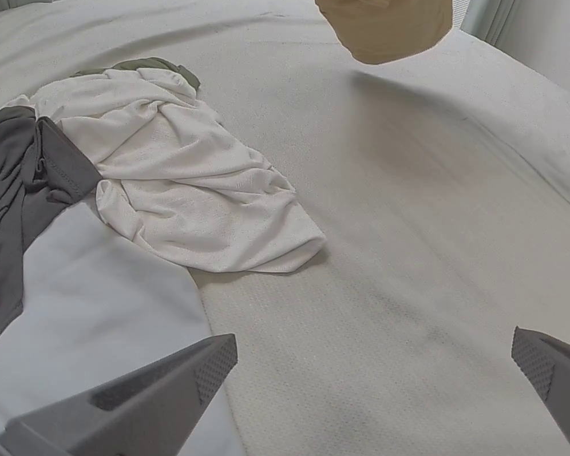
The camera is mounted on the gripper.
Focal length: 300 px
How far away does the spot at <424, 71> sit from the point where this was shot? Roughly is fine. 49 cm.
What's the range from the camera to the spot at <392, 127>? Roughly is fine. 34 cm.
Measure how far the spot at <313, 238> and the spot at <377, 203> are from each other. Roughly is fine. 8 cm.
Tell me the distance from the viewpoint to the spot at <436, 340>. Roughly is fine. 18 cm.
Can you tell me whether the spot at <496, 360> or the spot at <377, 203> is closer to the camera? The spot at <496, 360>.
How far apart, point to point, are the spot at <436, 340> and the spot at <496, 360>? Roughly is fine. 5 cm.
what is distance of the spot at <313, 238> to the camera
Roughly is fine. 21 cm.
